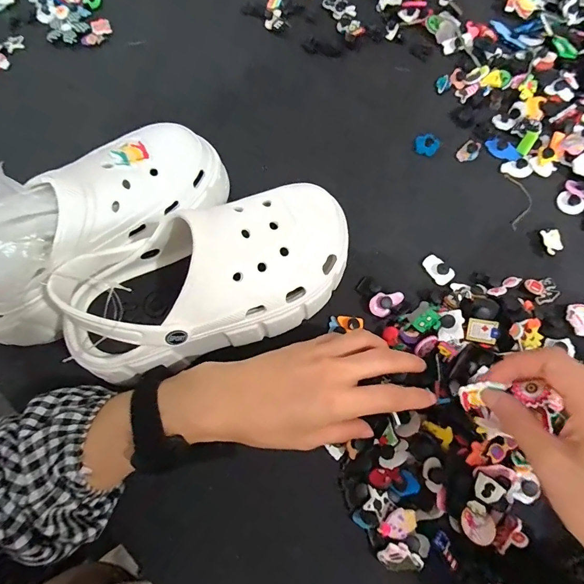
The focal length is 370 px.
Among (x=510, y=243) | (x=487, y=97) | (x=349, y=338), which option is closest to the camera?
(x=349, y=338)

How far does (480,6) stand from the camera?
46.5cm

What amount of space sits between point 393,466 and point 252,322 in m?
0.16

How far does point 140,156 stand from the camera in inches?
12.27

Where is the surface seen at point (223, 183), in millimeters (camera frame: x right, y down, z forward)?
(-66, -105, 358)

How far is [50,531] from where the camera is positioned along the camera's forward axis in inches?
9.89

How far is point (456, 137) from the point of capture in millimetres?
409

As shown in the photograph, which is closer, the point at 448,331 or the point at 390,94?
the point at 448,331

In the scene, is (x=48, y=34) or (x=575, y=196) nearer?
(x=575, y=196)

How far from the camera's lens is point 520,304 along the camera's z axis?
0.33 m

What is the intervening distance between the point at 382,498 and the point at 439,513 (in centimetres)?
4.4

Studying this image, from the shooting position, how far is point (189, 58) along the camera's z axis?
472 mm

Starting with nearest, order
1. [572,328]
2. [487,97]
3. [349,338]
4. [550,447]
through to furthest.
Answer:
[550,447], [349,338], [572,328], [487,97]

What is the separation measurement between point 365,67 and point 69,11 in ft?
1.28

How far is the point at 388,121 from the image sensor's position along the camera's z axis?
421 mm

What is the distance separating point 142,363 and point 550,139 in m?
0.46

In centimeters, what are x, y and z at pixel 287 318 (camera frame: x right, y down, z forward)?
(-0.4, 2.2, 31.0)

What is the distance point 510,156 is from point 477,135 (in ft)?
0.14

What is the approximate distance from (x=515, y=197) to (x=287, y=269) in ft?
0.87

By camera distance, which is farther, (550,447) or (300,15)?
(300,15)

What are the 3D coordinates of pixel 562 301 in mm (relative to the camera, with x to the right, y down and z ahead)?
(253, 9, 342)

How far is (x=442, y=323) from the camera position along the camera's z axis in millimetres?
320

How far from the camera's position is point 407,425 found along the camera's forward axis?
305mm
